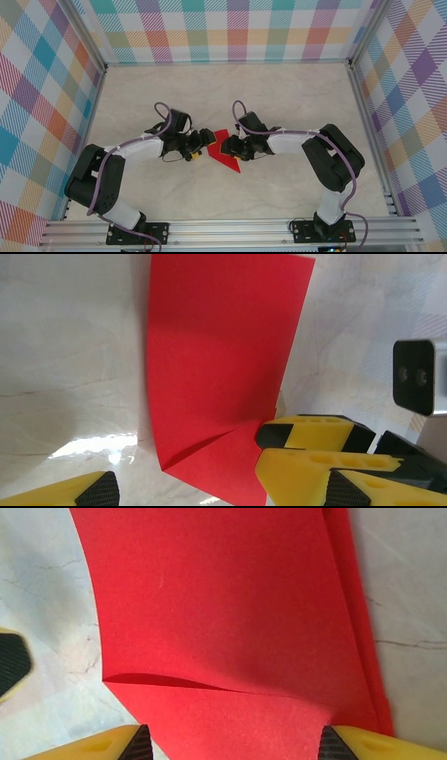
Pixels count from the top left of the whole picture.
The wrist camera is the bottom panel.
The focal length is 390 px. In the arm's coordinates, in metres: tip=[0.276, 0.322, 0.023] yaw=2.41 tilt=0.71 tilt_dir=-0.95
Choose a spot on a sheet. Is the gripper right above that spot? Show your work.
Sheet: at (207, 556)
Going straight down, the gripper lands at: (267, 719)
Offset right in the picture ≈ -0.018 m
Offset up in the picture ≈ 0.041 m
Picture right, in the arm's axes = (cos(yaw), sin(yaw)) = (cos(2.41), sin(2.41)) = (-0.744, 0.668)
Picture up, in the arm's axes = (-sin(yaw), cos(yaw)) = (-0.668, -0.744)
Move = offset right × picture right + offset up × picture up = -0.018 × (-0.744, 0.668) + 0.041 × (-0.668, -0.744) = (-0.014, -0.043) m
New position = tip + move = (0.276, 0.322) + (-0.014, -0.043) = (0.262, 0.279) m
Distance to move = √((-0.014)² + (-0.043)²) = 0.045 m
Lined up (within 0.02 m)? 0.045 ≥ 0.02, so no
